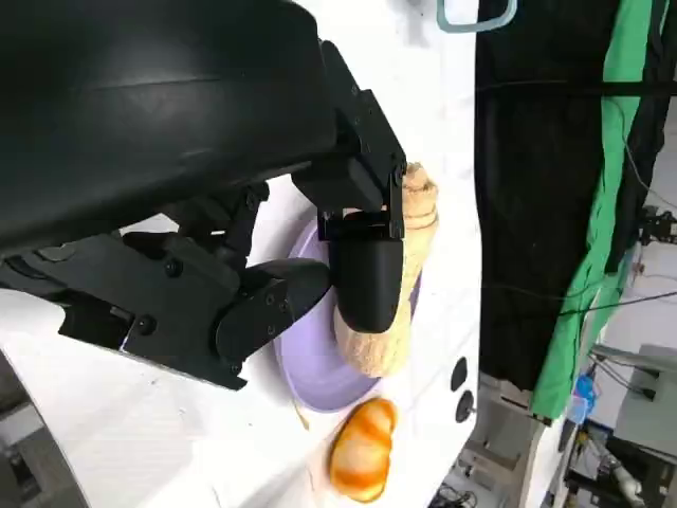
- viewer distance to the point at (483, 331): 1.016 m
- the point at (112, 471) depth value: 0.237 m
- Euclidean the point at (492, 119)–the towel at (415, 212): 0.703 m
